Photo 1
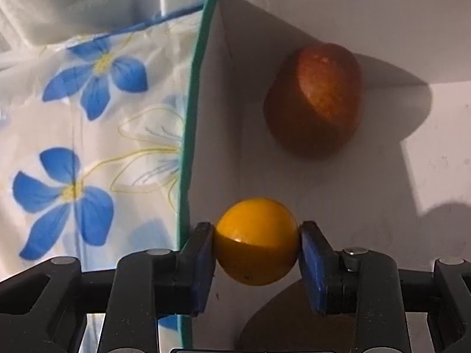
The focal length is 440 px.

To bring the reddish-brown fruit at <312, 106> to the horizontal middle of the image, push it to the left.
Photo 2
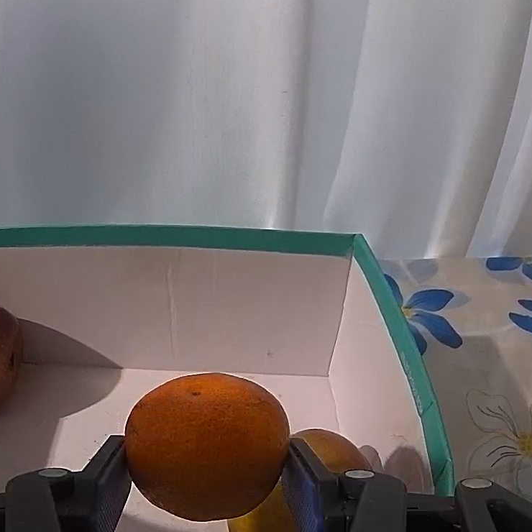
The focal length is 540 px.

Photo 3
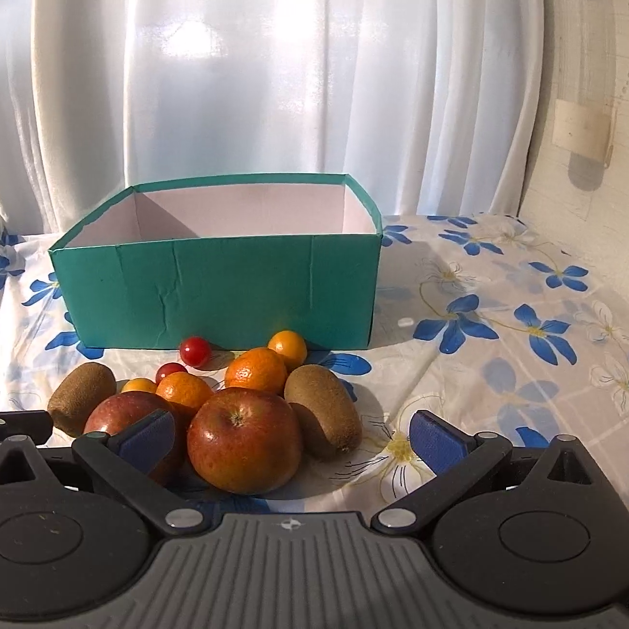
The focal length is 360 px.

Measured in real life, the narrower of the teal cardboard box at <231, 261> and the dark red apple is the dark red apple.
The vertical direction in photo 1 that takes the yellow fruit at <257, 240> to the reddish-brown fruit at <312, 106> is up.
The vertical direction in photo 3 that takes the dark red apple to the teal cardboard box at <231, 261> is up.
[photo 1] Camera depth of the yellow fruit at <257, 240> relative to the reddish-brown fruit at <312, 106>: closer.
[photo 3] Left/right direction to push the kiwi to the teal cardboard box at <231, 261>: left.
